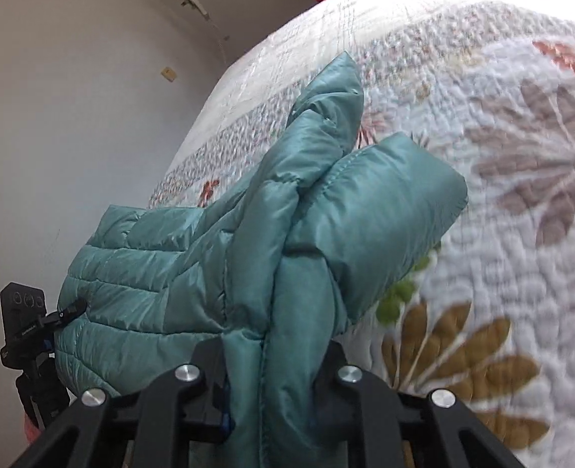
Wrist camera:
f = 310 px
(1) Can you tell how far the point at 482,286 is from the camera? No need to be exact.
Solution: 0.18 meters.
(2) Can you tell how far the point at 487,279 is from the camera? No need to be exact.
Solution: 0.18 meters.
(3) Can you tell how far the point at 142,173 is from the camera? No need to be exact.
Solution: 1.37 meters.
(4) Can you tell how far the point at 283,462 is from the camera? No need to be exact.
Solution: 0.08 meters.
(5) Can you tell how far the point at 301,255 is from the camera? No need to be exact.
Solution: 0.10 meters.
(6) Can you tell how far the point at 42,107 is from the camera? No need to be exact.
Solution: 0.99 meters.
